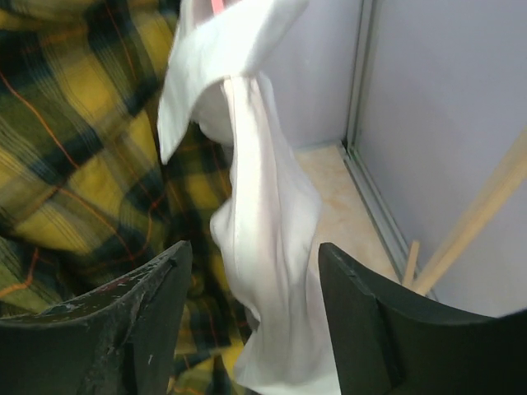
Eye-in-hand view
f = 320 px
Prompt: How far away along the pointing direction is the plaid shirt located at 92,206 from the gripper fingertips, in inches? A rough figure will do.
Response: About 4 in.

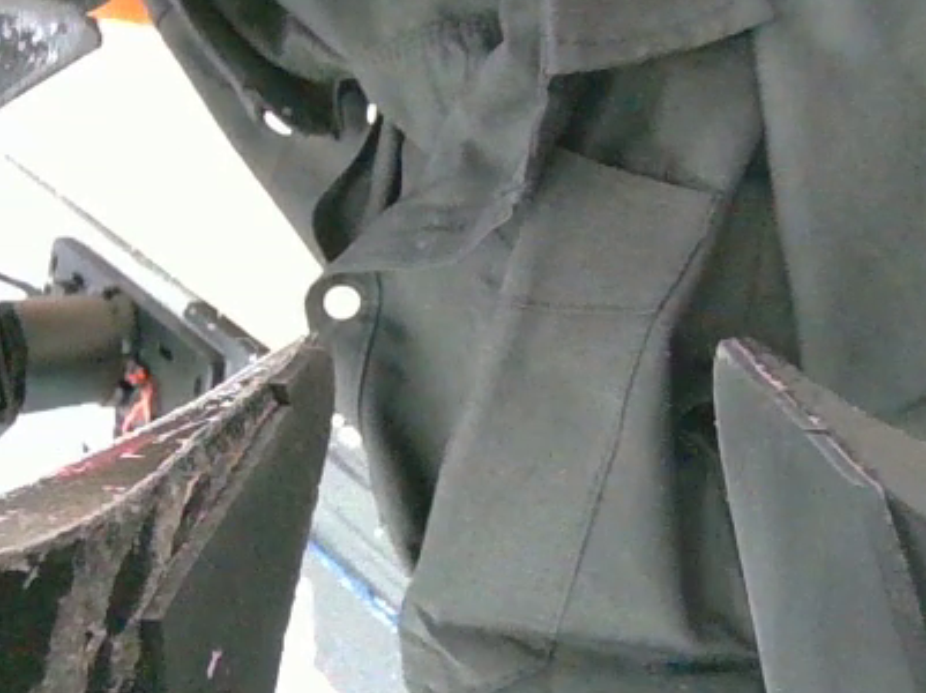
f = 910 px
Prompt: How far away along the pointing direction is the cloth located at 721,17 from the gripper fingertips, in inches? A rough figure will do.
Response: About 3 in.

